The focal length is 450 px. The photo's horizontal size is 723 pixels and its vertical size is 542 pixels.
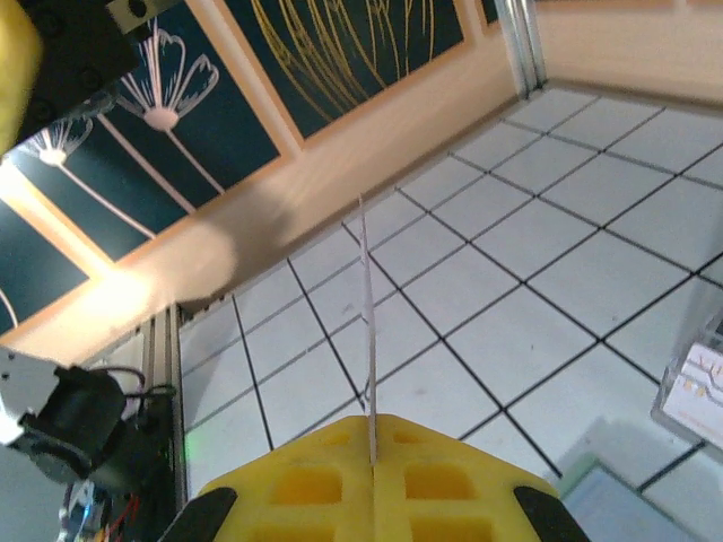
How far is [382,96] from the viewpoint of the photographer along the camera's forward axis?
28.04 inches

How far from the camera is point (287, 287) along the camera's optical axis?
2.074ft

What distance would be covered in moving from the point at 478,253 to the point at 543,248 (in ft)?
0.23

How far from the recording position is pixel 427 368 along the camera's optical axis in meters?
0.43

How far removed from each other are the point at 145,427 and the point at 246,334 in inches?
6.33

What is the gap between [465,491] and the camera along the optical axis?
0.07 m

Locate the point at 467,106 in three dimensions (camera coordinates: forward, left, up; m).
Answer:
(0.773, -0.184, 0.294)

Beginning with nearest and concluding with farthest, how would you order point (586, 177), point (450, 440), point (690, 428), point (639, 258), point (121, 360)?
point (450, 440) < point (690, 428) < point (639, 258) < point (586, 177) < point (121, 360)

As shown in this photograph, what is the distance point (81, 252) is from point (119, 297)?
9.2 centimetres

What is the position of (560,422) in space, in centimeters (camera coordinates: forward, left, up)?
(33.6, -15.1, -11.1)

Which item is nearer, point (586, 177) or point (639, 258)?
point (639, 258)

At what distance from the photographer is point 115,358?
2.289 feet

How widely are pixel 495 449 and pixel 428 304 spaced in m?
0.18

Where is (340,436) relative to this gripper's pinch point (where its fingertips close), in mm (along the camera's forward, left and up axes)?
(-12, 6, 5)

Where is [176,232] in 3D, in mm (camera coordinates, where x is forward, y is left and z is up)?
(694, 288, 68)

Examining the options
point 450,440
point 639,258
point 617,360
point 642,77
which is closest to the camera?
point 450,440

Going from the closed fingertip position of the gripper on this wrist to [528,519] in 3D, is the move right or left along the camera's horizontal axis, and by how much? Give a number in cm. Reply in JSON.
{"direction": "right", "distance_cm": 1.9}

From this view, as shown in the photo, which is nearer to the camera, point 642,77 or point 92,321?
point 642,77

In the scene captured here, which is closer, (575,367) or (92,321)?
(575,367)

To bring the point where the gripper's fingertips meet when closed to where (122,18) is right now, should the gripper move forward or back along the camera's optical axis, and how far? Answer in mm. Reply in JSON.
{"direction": "forward", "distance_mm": 46}

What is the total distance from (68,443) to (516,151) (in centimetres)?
61.7

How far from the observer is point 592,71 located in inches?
26.12

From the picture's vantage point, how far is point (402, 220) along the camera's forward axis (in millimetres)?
624

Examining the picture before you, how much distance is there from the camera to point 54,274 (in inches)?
25.74

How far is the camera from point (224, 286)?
76.8 cm

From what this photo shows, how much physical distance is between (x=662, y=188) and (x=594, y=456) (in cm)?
30.0

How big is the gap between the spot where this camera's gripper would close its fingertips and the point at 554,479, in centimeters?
27.7
